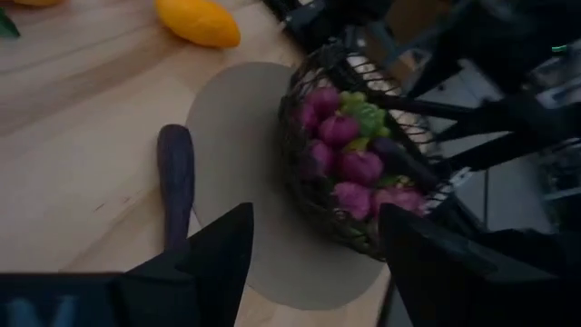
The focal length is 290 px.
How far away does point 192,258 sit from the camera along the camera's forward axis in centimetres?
6.4

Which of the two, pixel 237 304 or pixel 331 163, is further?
pixel 331 163

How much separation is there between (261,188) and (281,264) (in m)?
0.098

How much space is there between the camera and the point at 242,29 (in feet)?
1.562

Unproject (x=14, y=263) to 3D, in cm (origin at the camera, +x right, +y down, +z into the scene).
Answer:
(-21.0, 7.3, 21.9)

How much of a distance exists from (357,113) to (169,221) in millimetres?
263

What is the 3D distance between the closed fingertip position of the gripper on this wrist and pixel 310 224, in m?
0.305

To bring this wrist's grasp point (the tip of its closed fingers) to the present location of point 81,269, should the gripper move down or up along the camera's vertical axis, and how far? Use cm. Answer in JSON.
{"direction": "down", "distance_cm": 6.7}

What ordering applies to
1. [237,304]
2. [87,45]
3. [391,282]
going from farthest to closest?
1. [391,282]
2. [87,45]
3. [237,304]

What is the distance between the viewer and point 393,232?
93mm

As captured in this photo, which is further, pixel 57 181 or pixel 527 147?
pixel 527 147

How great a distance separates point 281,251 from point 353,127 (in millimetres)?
178

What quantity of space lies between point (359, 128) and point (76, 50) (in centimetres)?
33.0

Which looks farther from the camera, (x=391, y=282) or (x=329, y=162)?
(x=391, y=282)

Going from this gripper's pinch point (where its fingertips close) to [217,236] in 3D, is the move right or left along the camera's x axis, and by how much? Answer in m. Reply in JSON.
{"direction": "left", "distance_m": 0.029}

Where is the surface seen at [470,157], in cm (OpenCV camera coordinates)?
(33.2, -1.6, 54.5)

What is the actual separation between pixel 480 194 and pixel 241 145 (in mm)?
3278

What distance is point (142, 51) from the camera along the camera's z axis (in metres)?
0.351

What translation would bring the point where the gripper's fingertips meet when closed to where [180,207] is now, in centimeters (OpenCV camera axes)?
(-11.9, 2.1, 17.4)

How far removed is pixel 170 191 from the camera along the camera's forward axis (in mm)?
285

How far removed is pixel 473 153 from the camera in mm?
540

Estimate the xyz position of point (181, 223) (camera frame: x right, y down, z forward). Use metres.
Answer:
(-0.107, 0.055, 0.282)

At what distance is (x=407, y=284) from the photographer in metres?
0.086

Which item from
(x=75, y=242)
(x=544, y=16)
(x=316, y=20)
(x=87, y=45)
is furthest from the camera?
(x=316, y=20)

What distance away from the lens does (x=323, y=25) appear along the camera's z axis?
1.696 ft

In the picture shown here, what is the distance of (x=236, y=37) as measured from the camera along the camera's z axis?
414 mm

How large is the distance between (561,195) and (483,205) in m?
2.407
